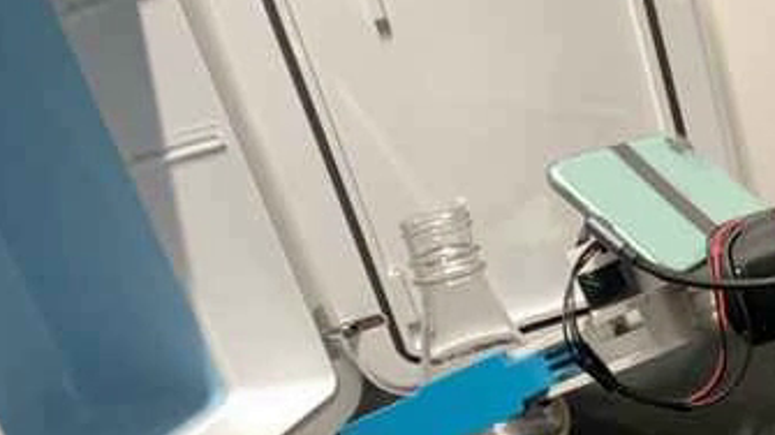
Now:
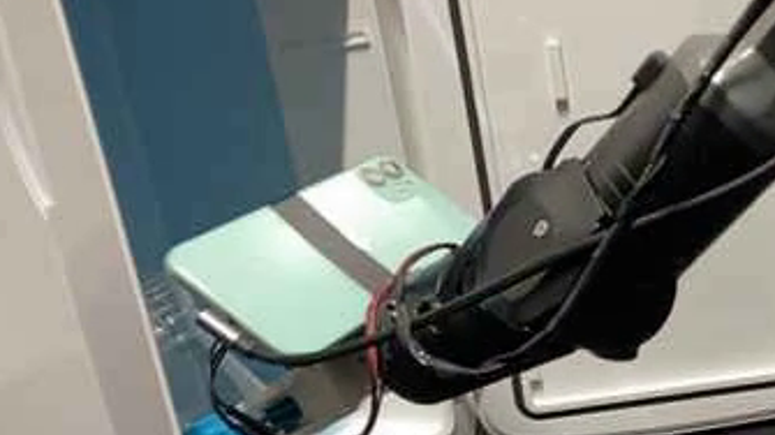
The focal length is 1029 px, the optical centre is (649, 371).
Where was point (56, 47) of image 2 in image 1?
out of view
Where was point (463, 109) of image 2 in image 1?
[276, 46]
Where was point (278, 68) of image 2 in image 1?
[70, 31]
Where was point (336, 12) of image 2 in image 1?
out of view
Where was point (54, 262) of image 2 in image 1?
out of view
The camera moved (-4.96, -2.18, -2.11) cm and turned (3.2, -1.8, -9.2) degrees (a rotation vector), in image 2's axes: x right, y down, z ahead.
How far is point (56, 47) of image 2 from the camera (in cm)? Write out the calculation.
Same point in image 1: out of view, so can't triangulate
Depth ≈ 41.1 cm
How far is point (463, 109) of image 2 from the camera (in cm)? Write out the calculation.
Same point in image 1: (276, 46)
Lens distortion: small
With the camera's turn undone = (276, 46) rotated by (-3.2, 1.8, 9.2) degrees = (369, 60)
Disparity in x = 369 − 463 = -94 px
Pixels from centre = 369 − 649 = -280 px
Depth = (focal length × move right − pixels from centre × move ahead) / disparity = (1029 × (-4.96) − (-280) × (-2.11)) / (-94) = (-5103.84 − 590.8) / (-94) = -5694.64 / (-94) = 60.6 cm
